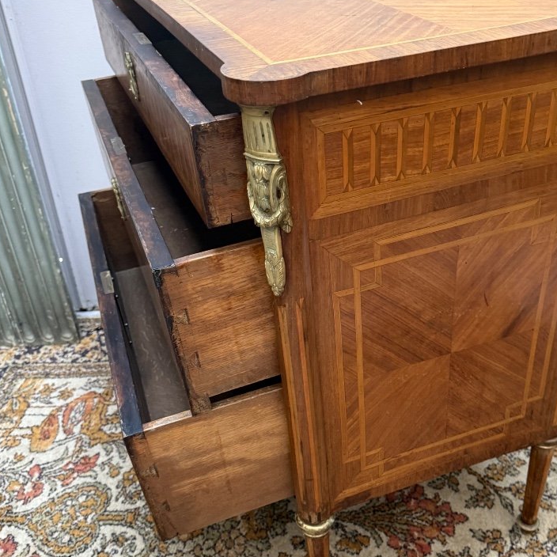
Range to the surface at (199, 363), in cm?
125.3 cm
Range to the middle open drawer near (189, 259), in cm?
118.2 cm
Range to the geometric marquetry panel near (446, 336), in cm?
134.7 cm
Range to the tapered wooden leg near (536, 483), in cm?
164.1 cm
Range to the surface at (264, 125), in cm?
107.3 cm
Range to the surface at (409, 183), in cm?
118.8 cm
